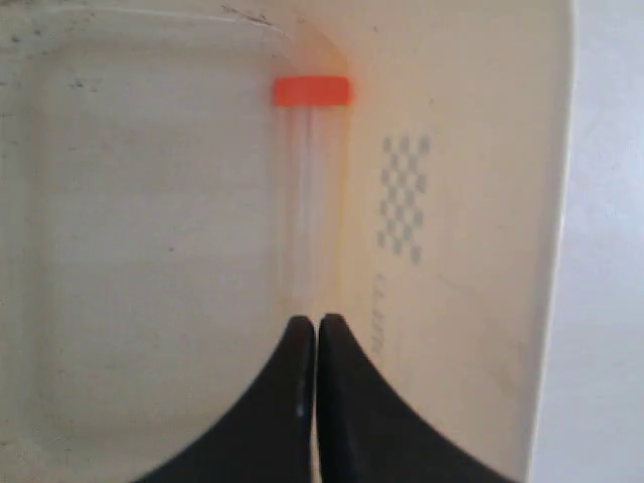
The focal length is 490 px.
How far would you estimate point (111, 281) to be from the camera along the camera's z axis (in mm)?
230

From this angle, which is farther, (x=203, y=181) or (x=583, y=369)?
(x=583, y=369)

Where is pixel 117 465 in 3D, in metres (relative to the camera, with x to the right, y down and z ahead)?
(-0.099, 0.119, 0.244)

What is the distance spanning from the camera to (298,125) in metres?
0.245

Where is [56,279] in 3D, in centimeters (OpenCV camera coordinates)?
(-11.7, 2.6, 22.3)

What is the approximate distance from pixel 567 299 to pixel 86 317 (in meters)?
0.275

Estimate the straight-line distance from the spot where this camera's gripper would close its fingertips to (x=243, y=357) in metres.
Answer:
0.145

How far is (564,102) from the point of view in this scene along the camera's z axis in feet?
0.958

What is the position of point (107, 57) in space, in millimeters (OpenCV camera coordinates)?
(-92, -70, 216)

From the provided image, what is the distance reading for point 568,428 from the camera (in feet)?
1.076

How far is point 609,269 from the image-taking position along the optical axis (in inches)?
12.59

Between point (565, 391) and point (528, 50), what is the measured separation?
214 mm

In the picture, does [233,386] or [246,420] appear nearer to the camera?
[246,420]

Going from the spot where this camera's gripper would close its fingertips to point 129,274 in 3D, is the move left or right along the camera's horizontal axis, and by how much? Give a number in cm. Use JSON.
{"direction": "left", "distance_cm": 8.8}

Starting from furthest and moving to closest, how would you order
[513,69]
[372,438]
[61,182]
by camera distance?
[513,69] → [61,182] → [372,438]

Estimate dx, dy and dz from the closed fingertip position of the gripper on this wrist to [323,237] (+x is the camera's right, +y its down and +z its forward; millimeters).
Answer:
(2, -23, 137)

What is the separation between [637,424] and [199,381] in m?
0.302

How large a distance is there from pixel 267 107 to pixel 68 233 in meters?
0.106

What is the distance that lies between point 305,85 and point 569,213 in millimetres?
186

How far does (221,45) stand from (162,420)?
0.599 ft

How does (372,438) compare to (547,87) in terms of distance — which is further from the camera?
(547,87)

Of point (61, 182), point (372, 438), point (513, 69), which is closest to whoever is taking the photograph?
point (372, 438)

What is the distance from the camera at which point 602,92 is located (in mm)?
299

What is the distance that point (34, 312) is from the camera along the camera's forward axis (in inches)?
8.74

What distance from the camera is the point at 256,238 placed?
0.810 feet

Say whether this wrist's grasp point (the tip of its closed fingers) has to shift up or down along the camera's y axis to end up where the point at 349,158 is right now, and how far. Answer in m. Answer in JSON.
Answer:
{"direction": "up", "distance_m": 0.064}

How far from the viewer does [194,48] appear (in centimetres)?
22.6
